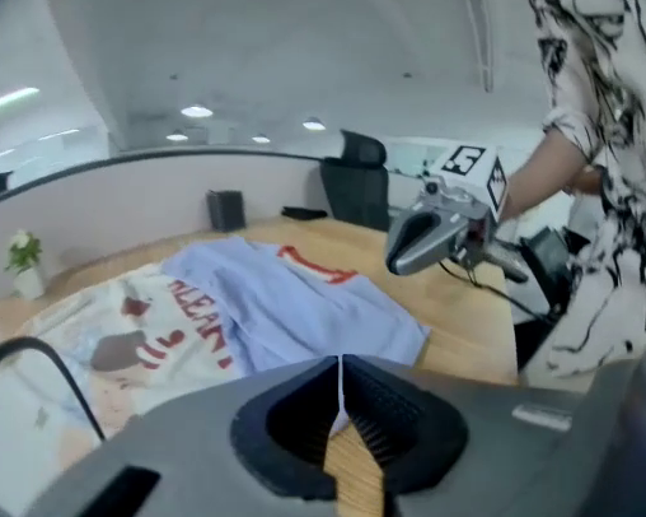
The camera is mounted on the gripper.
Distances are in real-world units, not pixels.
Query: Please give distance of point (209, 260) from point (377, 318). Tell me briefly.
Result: 0.315 m
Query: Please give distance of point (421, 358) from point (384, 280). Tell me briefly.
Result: 0.171 m
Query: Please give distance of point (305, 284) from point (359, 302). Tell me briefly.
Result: 0.088 m
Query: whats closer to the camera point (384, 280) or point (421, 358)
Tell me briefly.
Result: Going with point (421, 358).
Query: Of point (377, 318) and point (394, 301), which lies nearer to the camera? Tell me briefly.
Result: Point (377, 318) is nearer the lens.
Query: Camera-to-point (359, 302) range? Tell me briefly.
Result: Its depth is about 0.264 m.
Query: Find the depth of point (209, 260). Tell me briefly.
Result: 0.341 m or so.
